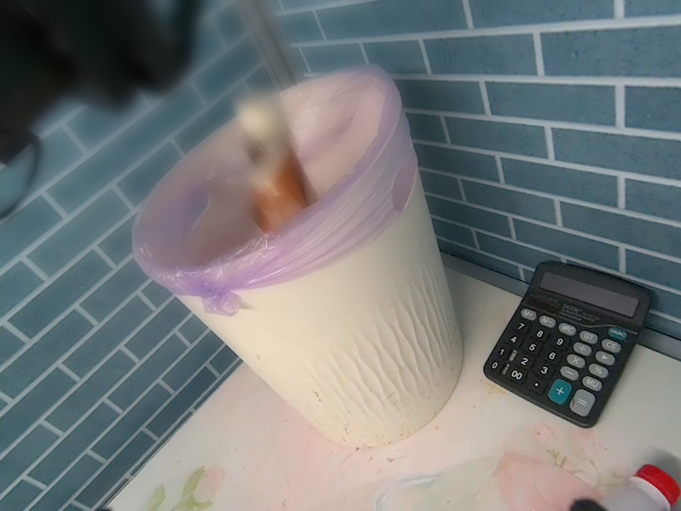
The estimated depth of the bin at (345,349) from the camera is 15.2 inches.
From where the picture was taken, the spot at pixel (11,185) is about 19.5 inches away.
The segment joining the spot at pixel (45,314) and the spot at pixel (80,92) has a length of 17.0 inches.
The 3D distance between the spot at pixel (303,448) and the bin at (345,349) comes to 8.5 inches.
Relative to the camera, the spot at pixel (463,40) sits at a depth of 16.7 inches.
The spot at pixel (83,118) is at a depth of 20.6 inches.
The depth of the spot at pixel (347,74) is 17.5 inches.
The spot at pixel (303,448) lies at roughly 21.3 inches from the camera.
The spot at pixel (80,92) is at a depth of 8.6 inches.
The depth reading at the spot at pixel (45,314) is 21.6 inches.
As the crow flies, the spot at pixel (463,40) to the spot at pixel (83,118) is 16.7 inches.
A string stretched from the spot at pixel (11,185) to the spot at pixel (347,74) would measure 15.1 inches.
